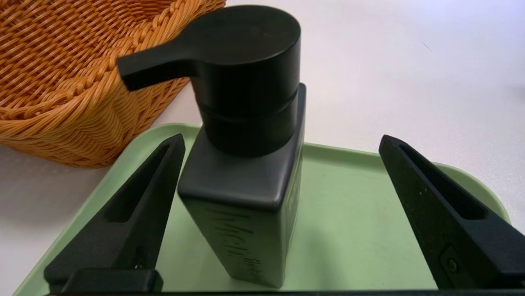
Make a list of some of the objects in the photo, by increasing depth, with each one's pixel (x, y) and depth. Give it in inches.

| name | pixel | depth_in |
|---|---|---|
| black soap dispenser bottle | [239, 182] | 3.1 |
| orange wicker basket | [64, 99] | 5.6 |
| green tray | [352, 230] | 6.7 |

